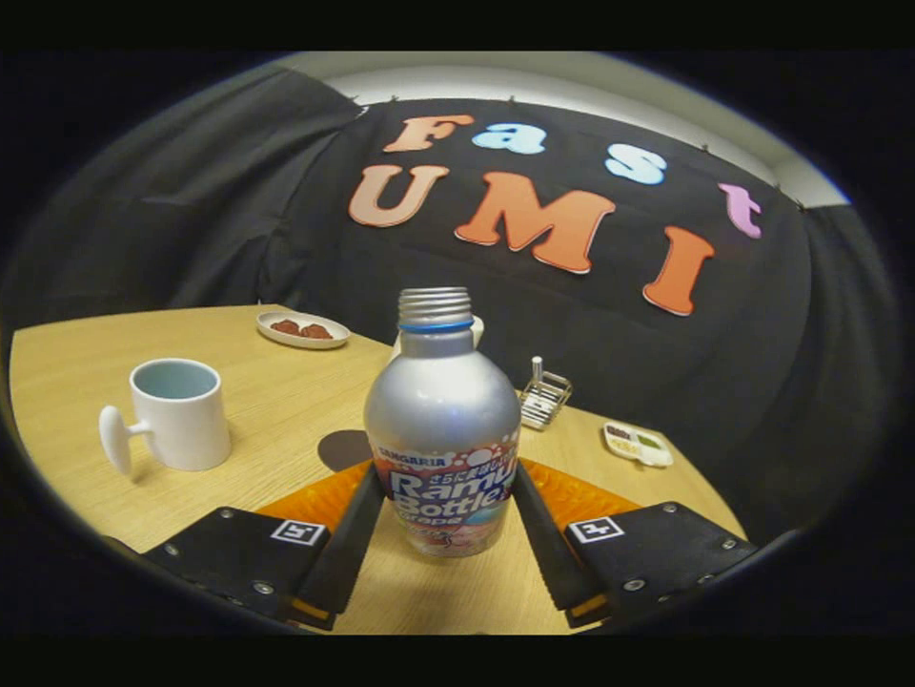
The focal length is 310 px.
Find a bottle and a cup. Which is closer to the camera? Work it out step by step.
Bottle: at (442, 419), depth ≈ 10.1 cm
Cup: at (177, 413), depth ≈ 14.1 cm
Depths: 10.1 < 14.1
Closer: bottle
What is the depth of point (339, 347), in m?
0.613
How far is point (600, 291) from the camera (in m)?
0.678
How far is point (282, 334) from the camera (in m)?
0.508
